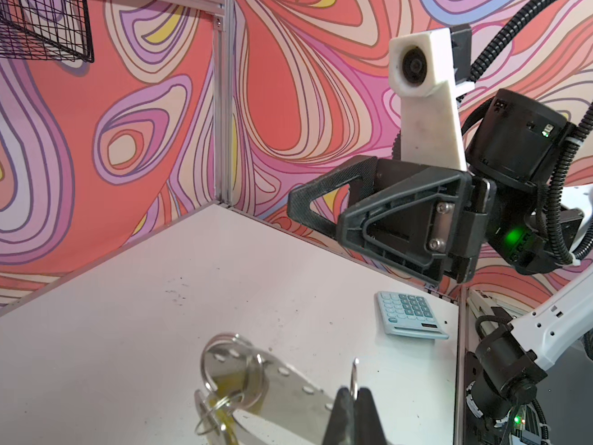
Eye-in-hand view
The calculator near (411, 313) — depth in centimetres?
60.0
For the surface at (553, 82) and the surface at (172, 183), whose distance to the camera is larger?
surface at (172, 183)
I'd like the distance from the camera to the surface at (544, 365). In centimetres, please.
35.8
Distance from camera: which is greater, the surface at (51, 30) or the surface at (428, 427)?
surface at (51, 30)
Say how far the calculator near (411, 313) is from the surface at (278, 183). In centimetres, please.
49.5
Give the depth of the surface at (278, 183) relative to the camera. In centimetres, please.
88.7
